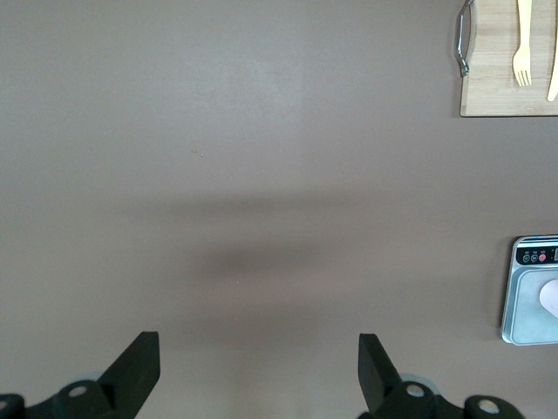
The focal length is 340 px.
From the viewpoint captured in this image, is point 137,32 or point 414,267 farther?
point 414,267

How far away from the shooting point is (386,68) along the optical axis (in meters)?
0.510

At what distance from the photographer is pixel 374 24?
0.495m

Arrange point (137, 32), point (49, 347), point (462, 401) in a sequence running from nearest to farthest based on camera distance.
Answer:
1. point (137, 32)
2. point (49, 347)
3. point (462, 401)

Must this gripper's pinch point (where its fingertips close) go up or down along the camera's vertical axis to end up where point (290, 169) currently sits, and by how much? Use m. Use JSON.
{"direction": "up", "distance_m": 0.131}

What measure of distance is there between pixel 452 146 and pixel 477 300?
28.6 centimetres

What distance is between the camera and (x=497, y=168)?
0.557 meters

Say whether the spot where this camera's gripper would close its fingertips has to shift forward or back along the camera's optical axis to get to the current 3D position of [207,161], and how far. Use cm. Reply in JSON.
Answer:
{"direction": "forward", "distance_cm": 35.8}

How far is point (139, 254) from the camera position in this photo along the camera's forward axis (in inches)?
21.52

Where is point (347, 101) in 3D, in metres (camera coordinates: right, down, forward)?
(0.101, -0.171, 0.517)

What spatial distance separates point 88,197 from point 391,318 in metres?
0.548

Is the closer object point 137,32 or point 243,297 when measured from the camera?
point 137,32

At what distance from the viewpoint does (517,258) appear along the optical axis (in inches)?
22.62

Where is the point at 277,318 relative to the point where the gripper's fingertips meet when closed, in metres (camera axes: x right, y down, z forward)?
(0.003, 0.120, 0.425)

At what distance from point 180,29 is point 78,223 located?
334 mm

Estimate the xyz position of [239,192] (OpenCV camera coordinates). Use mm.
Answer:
(-67, -33, 536)

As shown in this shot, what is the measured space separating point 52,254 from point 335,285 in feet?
1.526

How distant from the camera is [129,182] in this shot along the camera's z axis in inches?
20.51

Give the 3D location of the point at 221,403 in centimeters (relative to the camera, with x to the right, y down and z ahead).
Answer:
(-11.1, 35.2, 62.0)

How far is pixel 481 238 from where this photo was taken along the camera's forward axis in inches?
22.95

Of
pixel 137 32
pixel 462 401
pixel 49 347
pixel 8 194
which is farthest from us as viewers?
pixel 462 401

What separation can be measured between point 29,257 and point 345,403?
2.001 ft

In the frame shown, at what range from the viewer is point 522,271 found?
0.577 meters

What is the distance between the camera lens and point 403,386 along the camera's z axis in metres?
0.108

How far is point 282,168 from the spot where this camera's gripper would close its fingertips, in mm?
392

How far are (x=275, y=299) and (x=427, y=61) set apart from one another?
1.481 feet

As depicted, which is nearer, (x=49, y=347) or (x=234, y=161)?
(x=234, y=161)
